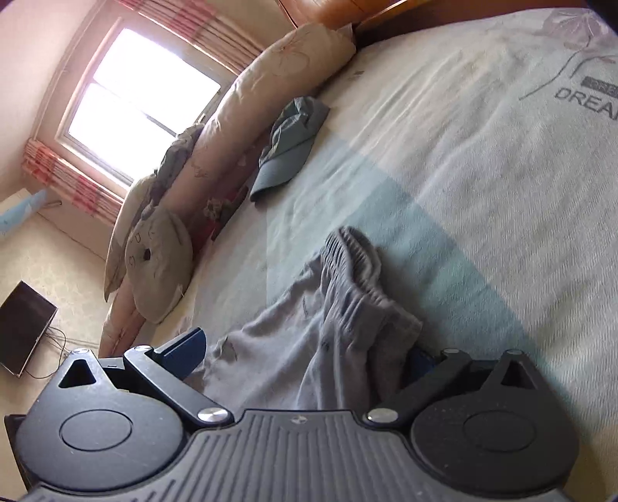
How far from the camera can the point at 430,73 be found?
0.265 meters

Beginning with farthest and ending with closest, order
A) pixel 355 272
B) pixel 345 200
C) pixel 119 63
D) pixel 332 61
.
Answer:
pixel 119 63
pixel 332 61
pixel 345 200
pixel 355 272

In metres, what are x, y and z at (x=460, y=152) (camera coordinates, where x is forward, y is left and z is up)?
(0.168, -0.112, 0.079)

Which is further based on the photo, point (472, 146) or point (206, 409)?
point (472, 146)

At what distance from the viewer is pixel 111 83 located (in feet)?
6.294

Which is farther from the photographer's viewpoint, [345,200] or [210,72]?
[210,72]

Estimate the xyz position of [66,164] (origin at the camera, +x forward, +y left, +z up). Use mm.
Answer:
(2026, 2344, 1006)

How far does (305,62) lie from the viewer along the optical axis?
63.4 cm

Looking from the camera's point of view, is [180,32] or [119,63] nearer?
[180,32]

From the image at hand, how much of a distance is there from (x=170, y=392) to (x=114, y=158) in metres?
3.183

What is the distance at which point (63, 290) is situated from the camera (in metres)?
1.904

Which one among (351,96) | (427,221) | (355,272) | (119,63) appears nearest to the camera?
(355,272)

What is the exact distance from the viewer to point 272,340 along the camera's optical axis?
0.241 meters

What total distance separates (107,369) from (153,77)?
2932 millimetres

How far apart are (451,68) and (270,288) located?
0.323m

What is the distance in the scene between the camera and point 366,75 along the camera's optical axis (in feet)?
1.583

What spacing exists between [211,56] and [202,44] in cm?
13.8

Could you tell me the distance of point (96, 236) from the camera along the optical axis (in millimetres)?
2475

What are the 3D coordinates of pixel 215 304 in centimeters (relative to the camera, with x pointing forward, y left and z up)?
(43.7, 13.4, -6.3)

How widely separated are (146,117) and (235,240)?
8.289ft

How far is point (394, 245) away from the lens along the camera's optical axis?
184 mm

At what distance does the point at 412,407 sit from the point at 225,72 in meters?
2.666

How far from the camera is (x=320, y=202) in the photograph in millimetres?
325
